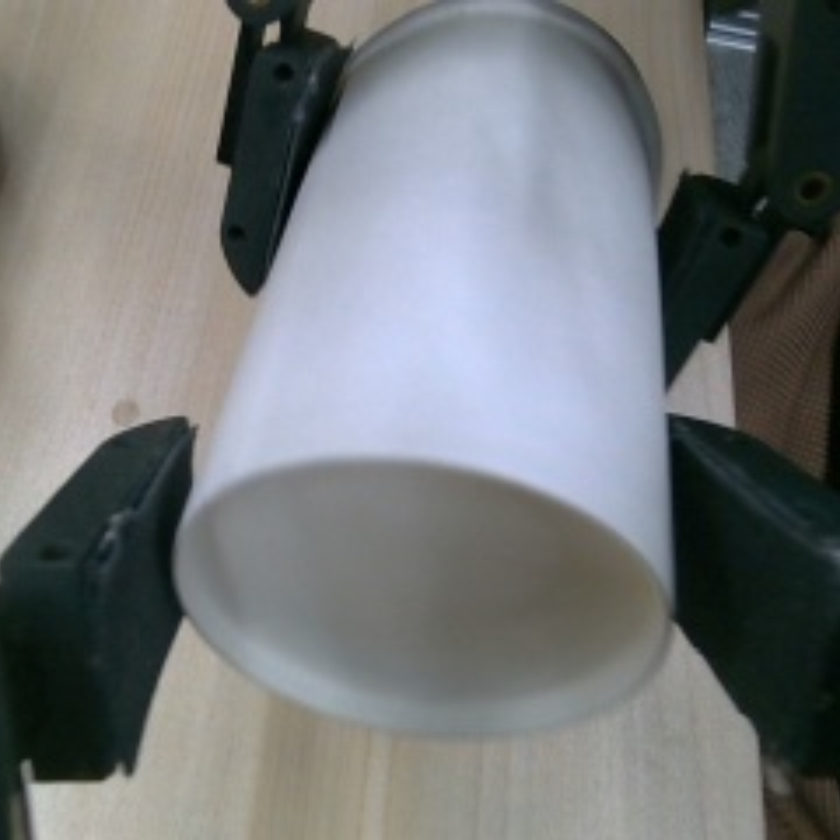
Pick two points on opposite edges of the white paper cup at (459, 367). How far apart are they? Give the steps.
Real size ≈ 4.3 cm
Edges: (239, 367), (659, 367)
Size in the image = 659 − 239 = 420 px
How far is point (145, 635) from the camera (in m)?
0.073
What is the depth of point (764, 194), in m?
0.106
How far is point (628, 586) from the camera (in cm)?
6.7
